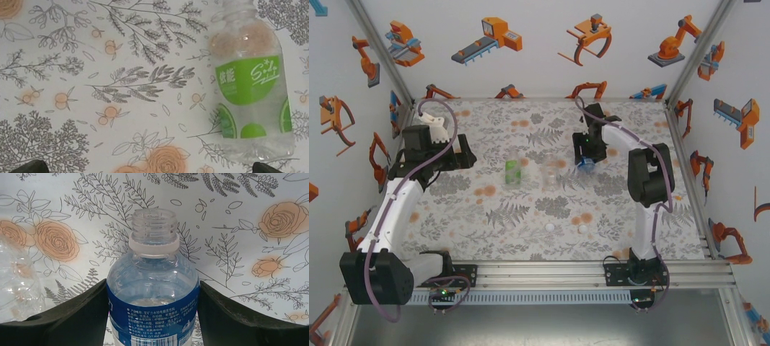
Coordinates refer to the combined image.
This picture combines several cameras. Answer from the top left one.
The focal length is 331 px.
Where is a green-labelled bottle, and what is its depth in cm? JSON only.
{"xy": [250, 92], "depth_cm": 29.4}
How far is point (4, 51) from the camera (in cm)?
29.4
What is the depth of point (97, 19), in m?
0.316
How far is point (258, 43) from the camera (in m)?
0.302
